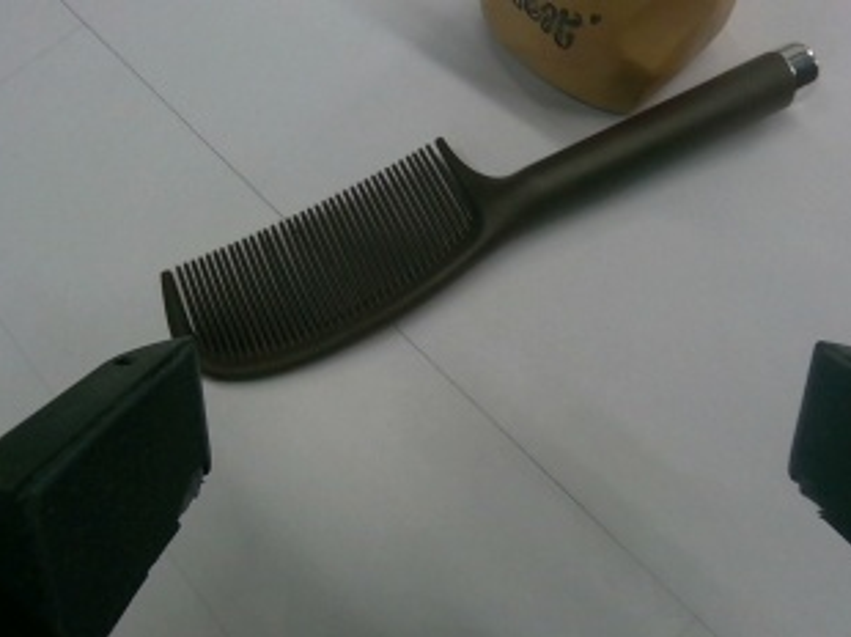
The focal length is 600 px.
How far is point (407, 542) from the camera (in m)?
0.164
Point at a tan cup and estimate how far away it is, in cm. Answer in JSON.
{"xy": [605, 48], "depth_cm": 17.6}
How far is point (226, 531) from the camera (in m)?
0.169
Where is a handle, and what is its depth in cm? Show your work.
Pixel: (756, 89)
Edges: (486, 215), (816, 60)
Size in pixels = √((816 - 486)² + (215 - 60)²) = 365 px
True size ≈ 11.5 cm
Distance from the camera = focal length · true size / size in pixels = 600 · 11.5 / 365 = 18.9 cm
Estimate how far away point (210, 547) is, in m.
0.168
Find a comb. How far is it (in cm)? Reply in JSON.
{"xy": [289, 292], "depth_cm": 19.0}
